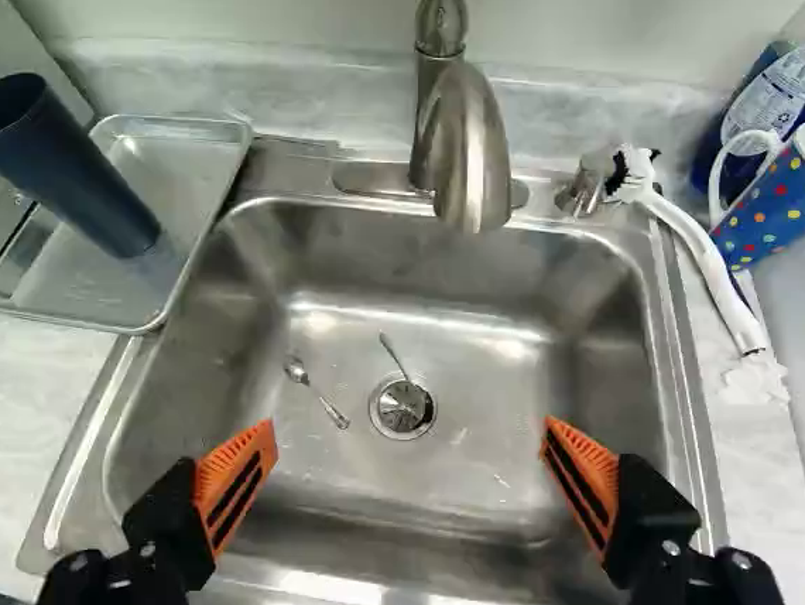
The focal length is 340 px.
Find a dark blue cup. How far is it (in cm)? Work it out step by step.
Location: (60, 166)
Opposite edges: (36, 200), (88, 137)
Apparent span = sqrt((88 - 36)^2 + (200 - 137)^2) = 82 px
Physical span ≈ 7.7 cm
Distance from the camera = focal length * physical span / apparent span = 340 * 7.7 / 82 = 31.9 cm
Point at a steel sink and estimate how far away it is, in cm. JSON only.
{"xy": [490, 492], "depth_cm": 50.7}
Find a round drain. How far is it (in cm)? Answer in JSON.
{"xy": [401, 409], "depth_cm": 56.1}
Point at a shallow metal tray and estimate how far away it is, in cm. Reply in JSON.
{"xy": [209, 166], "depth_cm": 46.3}
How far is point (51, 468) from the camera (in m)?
0.316
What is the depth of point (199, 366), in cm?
43.3
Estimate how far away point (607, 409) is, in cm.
42.5
